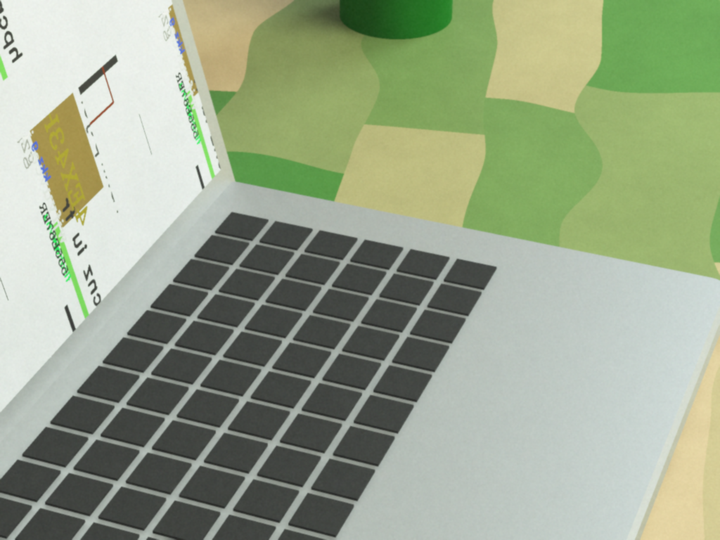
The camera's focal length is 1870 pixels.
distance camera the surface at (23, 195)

637 mm, roughly.

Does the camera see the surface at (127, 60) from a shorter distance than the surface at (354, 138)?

yes

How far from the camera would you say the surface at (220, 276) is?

708 mm, roughly.

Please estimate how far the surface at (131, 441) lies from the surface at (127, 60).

My estimate is 156 mm.

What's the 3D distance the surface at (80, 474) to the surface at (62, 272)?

83 mm

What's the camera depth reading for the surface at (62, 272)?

Roughly 657 mm from the viewpoint.

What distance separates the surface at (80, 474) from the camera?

I'd estimate 609 mm.

